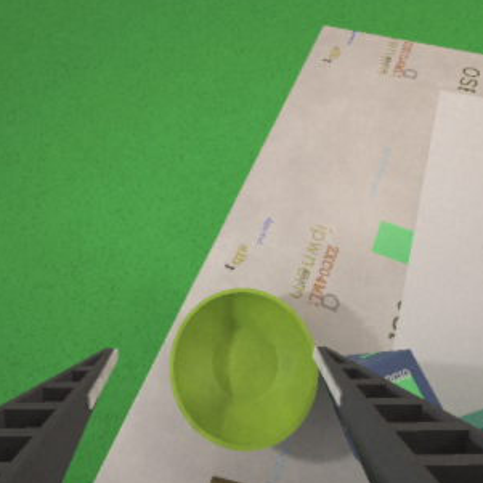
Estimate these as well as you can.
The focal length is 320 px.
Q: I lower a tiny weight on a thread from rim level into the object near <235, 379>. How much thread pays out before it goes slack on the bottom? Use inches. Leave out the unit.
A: 1.6
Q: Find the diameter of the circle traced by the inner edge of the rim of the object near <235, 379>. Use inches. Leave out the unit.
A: 5.2
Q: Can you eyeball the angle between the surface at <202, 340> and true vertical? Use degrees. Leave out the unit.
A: 46
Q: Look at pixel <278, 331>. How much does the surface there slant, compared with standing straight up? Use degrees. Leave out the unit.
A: 46
